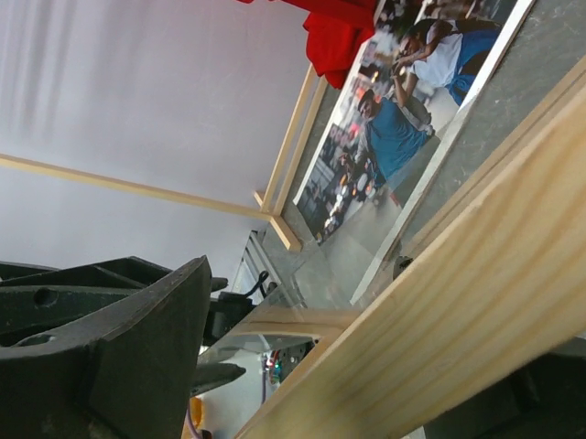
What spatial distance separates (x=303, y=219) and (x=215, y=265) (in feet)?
1.13

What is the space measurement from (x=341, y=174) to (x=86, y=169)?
0.51m

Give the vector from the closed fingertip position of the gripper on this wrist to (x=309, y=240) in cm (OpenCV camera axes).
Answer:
(2.4, 1.9, 51.7)

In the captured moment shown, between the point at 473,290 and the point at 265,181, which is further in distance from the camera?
the point at 265,181

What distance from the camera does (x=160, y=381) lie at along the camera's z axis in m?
0.10

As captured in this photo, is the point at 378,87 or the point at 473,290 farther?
the point at 378,87

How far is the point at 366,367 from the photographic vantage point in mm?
79

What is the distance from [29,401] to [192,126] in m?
0.80

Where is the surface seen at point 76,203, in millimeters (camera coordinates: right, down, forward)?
(-432, -32, 800)

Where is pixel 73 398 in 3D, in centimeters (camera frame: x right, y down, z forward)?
(-3.5, 2.8, 6.3)

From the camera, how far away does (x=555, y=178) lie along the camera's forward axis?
5.3cm

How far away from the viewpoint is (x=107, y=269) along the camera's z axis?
0.759 ft

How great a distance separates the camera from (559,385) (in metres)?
0.05

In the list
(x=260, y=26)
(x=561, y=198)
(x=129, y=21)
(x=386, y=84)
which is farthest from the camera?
(x=260, y=26)

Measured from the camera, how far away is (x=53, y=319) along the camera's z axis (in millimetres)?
181

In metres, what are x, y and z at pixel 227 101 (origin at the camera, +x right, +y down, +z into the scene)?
(-0.132, -0.238, 0.806)

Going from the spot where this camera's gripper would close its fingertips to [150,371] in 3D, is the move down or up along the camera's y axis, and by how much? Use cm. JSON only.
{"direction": "down", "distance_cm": 1.8}

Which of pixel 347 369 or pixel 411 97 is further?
pixel 411 97

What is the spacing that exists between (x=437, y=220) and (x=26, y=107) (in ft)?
2.39

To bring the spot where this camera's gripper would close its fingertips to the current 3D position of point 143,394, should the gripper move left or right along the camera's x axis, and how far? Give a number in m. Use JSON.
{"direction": "left", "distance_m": 0.036}

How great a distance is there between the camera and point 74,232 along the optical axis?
821 mm

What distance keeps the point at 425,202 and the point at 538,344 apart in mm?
392

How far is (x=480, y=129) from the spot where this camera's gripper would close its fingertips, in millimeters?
316

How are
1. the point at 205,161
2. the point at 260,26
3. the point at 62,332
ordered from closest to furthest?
the point at 62,332, the point at 260,26, the point at 205,161

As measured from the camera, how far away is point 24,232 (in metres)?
0.79

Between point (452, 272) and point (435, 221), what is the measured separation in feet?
1.21

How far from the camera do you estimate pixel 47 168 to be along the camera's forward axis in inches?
25.59
